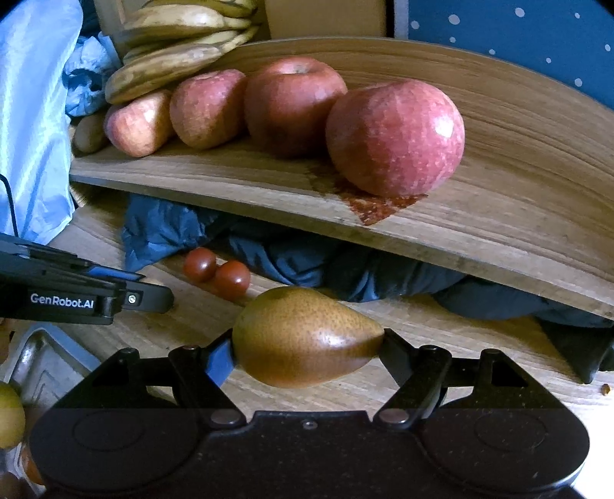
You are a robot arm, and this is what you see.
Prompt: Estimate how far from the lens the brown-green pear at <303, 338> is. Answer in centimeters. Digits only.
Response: 11.1

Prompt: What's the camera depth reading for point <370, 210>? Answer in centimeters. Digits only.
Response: 13.7

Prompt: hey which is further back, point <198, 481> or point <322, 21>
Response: point <322, 21>

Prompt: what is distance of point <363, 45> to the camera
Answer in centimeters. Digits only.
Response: 14.6

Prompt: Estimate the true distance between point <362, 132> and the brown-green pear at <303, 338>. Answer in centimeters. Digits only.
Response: 8.7

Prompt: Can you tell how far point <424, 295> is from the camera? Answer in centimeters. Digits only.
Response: 17.8

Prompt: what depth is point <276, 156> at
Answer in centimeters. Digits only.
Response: 17.0

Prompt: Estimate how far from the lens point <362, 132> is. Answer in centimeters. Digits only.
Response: 10.9

